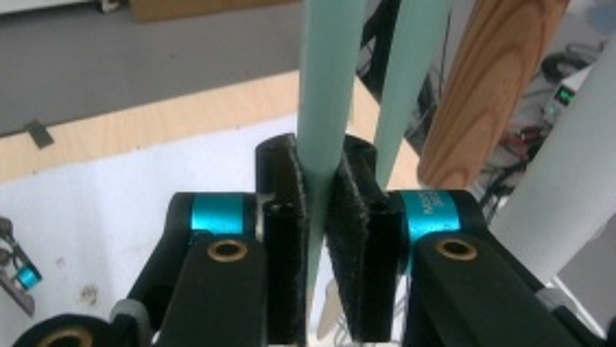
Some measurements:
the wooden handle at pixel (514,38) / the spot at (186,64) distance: 166.7 cm
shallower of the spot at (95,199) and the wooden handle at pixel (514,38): the wooden handle at pixel (514,38)
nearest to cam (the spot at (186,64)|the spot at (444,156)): the spot at (444,156)
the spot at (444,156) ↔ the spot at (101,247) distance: 41.8 cm
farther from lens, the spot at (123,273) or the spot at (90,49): the spot at (90,49)
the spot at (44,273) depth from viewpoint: 45.0 cm
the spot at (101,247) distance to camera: 47.4 cm
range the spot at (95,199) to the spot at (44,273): 9.6 cm
